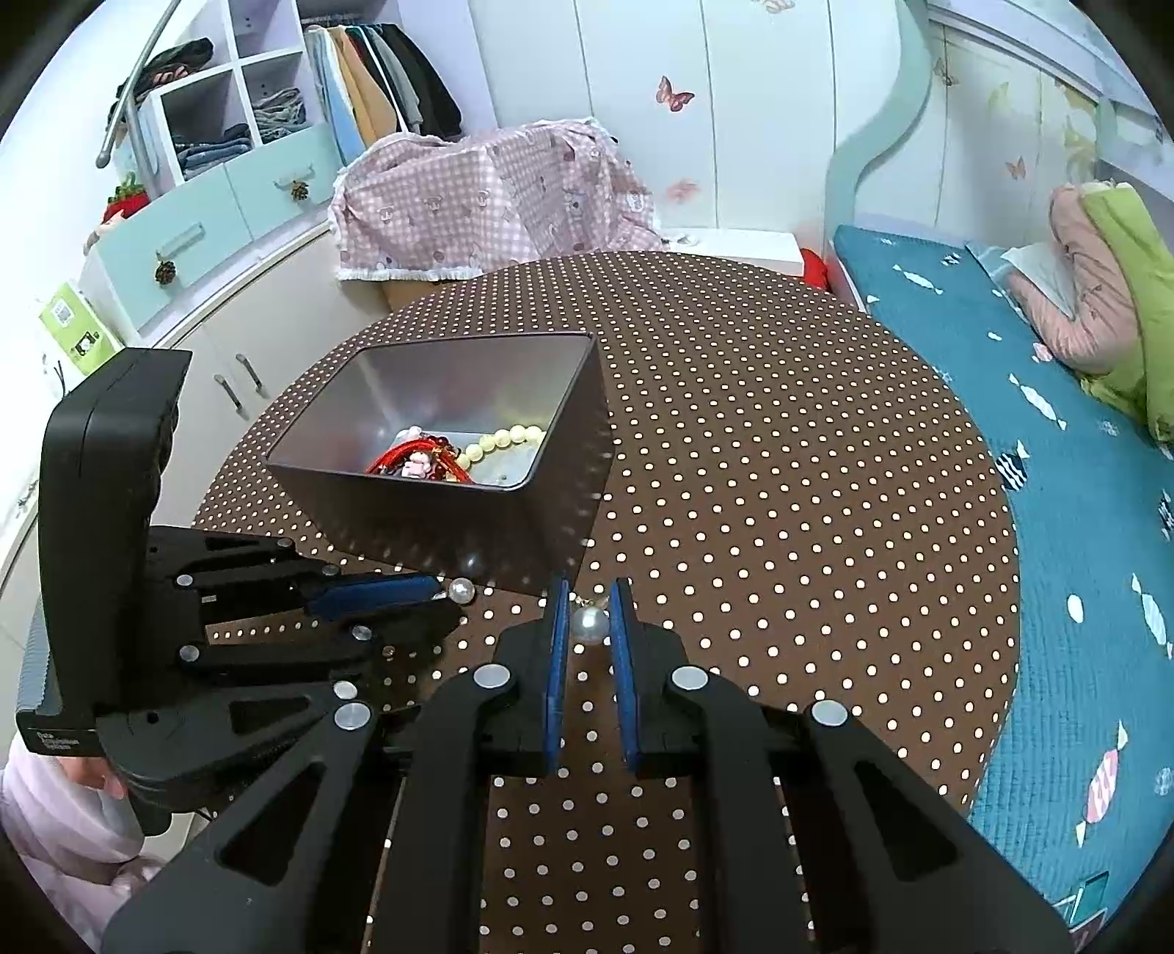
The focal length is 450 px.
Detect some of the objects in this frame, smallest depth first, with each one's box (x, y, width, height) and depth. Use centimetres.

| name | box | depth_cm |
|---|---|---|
| dark metal box | [265, 332, 348, 262] | 15.9 |
| cream bead bracelet | [457, 424, 88, 46] | 24.0 |
| red bracelet | [366, 436, 108, 48] | 24.6 |
| white cabinet | [202, 236, 185, 176] | 80.8 |
| pink checkered cloth | [329, 121, 333, 159] | 86.3 |

